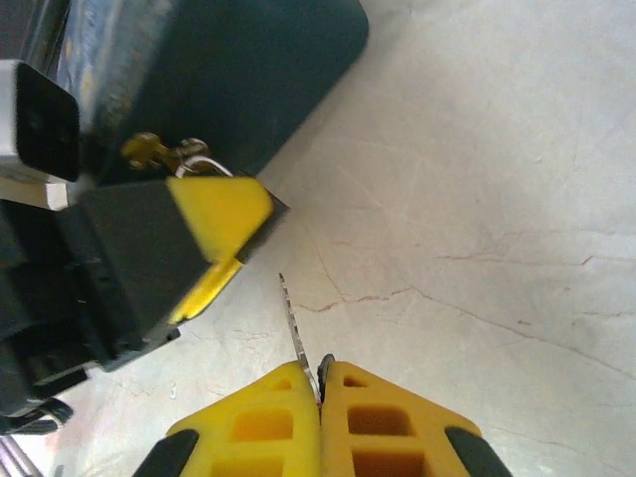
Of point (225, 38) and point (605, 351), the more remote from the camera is point (225, 38).
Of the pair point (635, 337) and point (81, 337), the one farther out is point (81, 337).
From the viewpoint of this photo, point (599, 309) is 11.8 centimeters away.
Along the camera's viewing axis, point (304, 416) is 6.7 centimeters out.
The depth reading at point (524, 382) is 13.0 centimeters.
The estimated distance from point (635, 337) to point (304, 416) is 10.5 centimeters.
